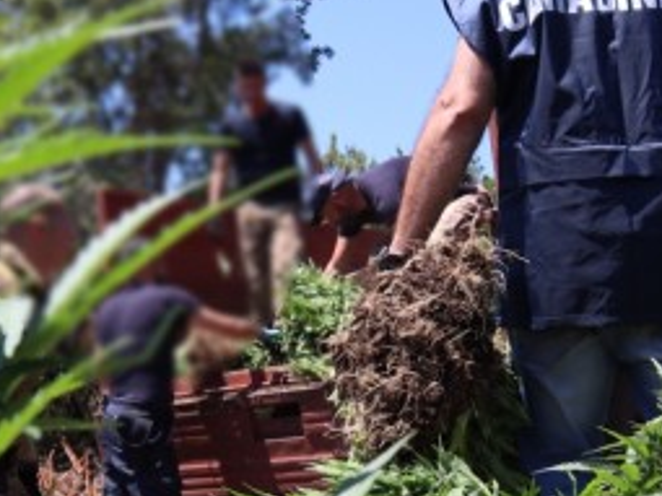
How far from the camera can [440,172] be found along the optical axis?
3.31 metres

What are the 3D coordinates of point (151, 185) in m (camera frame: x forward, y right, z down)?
(0.78, -0.09, -0.03)

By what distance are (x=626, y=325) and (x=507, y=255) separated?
0.96ft

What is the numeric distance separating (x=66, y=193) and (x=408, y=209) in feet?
8.28

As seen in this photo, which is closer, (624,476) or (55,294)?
(55,294)

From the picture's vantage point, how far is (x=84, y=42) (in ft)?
2.28

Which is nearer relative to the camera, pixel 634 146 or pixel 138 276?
pixel 138 276

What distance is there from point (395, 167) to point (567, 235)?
52.8 inches

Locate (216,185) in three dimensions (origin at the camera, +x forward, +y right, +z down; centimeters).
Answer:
(77, -6, -3)

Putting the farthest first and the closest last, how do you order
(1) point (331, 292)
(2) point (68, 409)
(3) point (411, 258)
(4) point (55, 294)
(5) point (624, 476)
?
1. (2) point (68, 409)
2. (1) point (331, 292)
3. (3) point (411, 258)
4. (5) point (624, 476)
5. (4) point (55, 294)

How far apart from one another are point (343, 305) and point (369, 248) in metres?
0.20

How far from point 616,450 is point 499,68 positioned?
2.88 ft

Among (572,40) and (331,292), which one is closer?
(572,40)

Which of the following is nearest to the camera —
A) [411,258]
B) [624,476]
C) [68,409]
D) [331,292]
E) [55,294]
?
[55,294]

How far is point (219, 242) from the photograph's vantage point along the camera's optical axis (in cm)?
81

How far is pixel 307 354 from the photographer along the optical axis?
491 centimetres

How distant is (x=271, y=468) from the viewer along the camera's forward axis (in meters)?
4.35

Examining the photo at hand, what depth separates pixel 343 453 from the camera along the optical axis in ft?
11.6

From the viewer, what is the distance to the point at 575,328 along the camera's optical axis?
3.23m

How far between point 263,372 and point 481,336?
1491 millimetres

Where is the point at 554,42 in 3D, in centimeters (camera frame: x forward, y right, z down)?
(333, 49, -45)

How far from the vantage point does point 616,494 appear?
8.28ft

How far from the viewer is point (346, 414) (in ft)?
10.2
